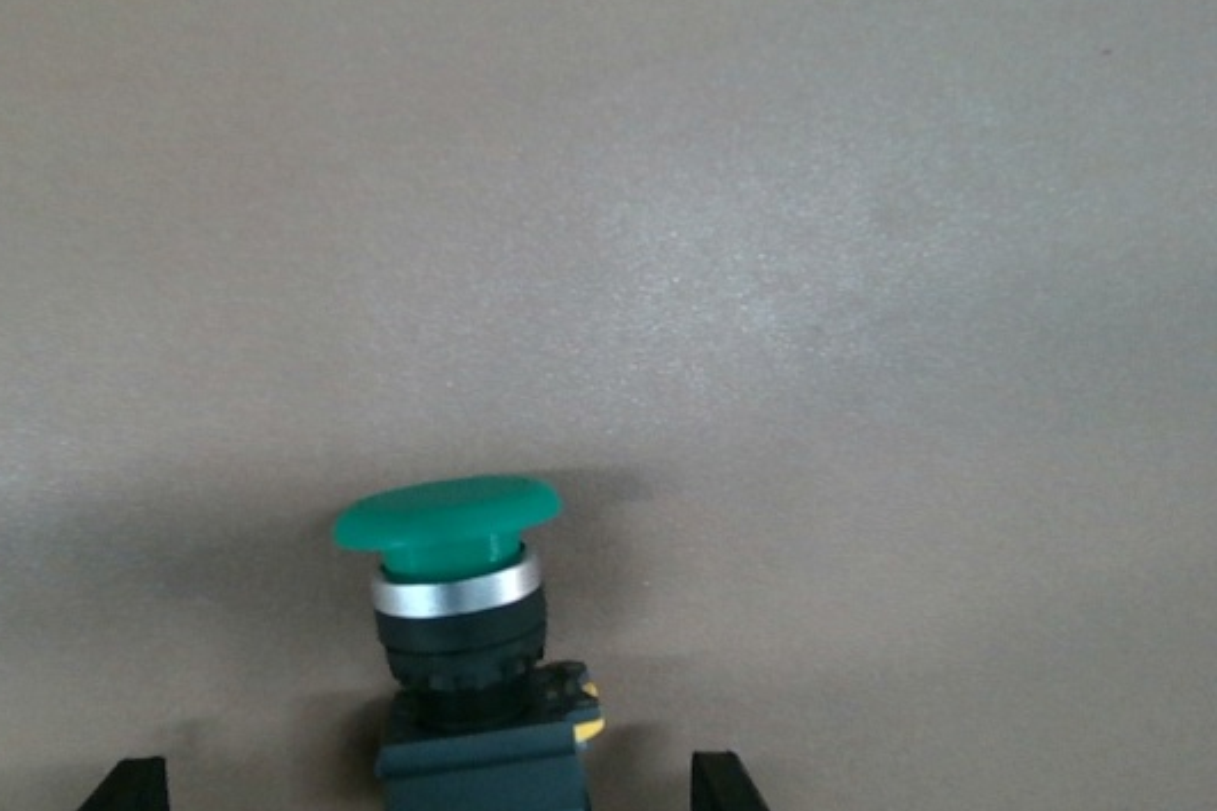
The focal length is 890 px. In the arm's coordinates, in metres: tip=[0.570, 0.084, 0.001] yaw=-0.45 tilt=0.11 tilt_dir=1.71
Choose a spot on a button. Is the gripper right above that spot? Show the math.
Button: at (466, 676)
Spot straight below the gripper: (430, 770)
Gap right in the picture ≈ 0.009 m
Gap up in the picture ≈ 0.024 m
Picture right, in the arm's axes = (cos(yaw), sin(yaw)) = (cos(-0.45), sin(-0.45)) = (0.900, -0.435)
Picture up, in the arm's axes = (-sin(yaw), cos(yaw)) = (0.435, 0.900)
Move = gap right × picture right + gap up × picture up = 0.009 × (0.900, -0.435) + 0.024 × (0.435, 0.900) = (0.019, 0.018) m
New position = tip + move = (0.570, 0.084) + (0.019, 0.018) = (0.589, 0.102) m
Length of the move = √(0.019² + 0.018²) = 0.026 m
Lined up (within 0.02 m)? 0.026 ≥ 0.02, so no
